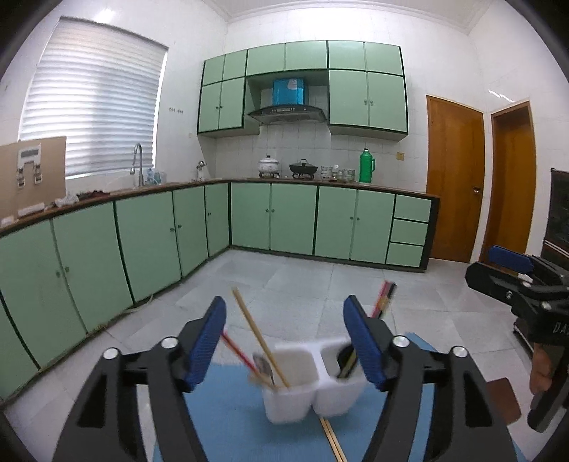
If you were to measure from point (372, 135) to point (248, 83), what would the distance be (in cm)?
150.8

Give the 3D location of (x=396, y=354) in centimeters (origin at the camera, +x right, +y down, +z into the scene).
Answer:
(4.3, 4.3, 6.7)

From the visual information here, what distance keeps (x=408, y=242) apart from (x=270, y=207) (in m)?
1.402

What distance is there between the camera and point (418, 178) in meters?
2.089

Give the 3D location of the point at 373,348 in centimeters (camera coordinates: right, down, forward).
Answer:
(3.6, 4.3, 7.5)

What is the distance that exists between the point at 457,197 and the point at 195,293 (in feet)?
9.640

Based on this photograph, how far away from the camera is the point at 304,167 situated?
2111mm

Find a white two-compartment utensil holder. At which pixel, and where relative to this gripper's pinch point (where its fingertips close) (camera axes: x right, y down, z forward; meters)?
(313, 387), offset (0.034, 0.134, 0.080)

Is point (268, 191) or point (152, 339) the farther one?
point (268, 191)

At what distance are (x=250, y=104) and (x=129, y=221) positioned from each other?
72.83 inches

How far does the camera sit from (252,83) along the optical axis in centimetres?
203.8

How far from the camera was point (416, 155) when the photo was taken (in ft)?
6.619

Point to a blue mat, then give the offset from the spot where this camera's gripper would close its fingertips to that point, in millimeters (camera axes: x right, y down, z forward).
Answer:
(231, 419), offset (-82, 244, 119)

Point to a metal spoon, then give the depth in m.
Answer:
(263, 366), 0.240 m

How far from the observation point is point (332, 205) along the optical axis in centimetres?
196.6

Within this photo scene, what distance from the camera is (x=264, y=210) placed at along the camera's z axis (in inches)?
86.10

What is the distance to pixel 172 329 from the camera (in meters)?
1.088

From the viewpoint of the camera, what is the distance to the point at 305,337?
1.138 m

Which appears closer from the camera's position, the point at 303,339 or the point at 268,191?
the point at 303,339

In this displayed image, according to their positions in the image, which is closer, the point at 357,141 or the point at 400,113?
the point at 400,113
